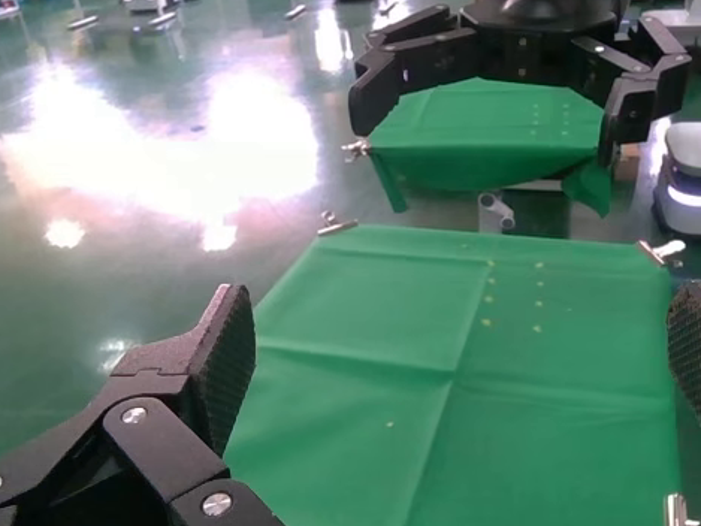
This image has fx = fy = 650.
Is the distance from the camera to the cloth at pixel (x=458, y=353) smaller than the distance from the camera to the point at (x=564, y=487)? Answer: no
